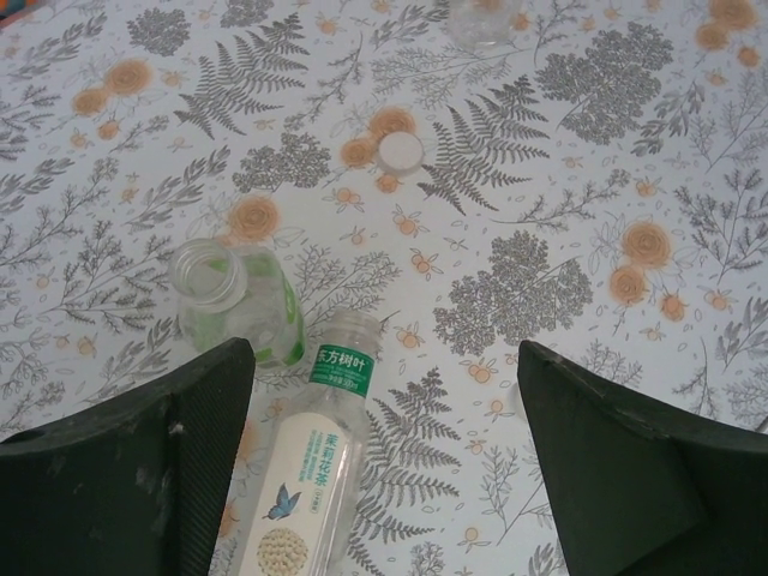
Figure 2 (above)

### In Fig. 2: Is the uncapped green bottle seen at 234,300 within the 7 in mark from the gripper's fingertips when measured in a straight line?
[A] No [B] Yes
B

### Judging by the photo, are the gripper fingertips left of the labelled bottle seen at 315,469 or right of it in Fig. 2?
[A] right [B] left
A

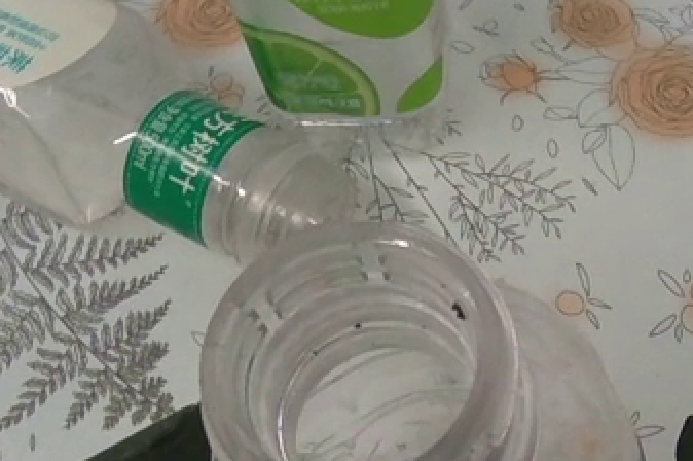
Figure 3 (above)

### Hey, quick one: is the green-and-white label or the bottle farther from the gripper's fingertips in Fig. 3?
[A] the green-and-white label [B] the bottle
B

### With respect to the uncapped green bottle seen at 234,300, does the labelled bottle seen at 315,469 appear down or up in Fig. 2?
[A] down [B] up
A

